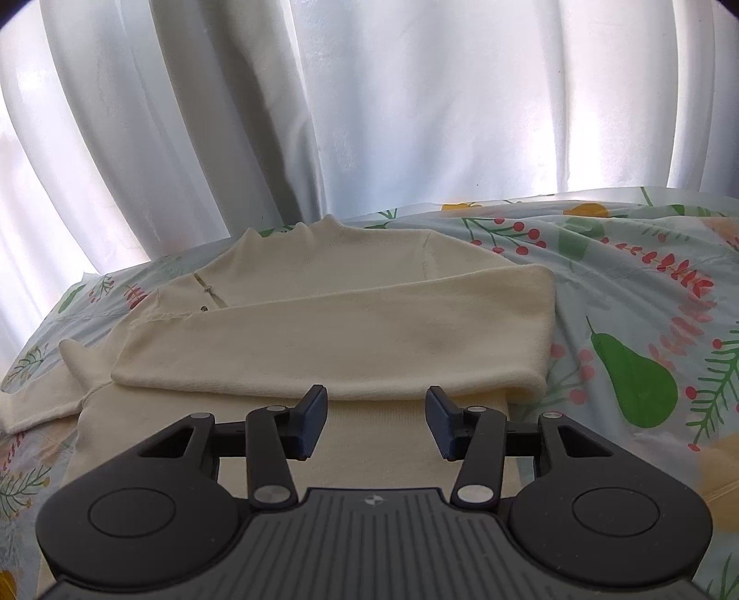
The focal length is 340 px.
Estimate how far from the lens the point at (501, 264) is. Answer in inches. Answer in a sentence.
Looking through the camera, the point at (501, 264) is about 11.4 inches away.
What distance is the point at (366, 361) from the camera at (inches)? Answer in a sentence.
Measured from the camera, the point at (366, 361) is 9.6 inches away.
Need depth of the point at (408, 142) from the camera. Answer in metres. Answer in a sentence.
Looking through the camera, the point at (408, 142) is about 0.400 metres away.
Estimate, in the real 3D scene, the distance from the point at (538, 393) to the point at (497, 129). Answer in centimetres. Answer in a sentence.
distance from the point at (538, 393) to the point at (497, 129) is roughly 34.3 centimetres
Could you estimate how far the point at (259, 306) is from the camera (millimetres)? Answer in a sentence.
The camera sees the point at (259, 306) at a depth of 314 millimetres.
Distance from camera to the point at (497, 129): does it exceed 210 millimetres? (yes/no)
yes
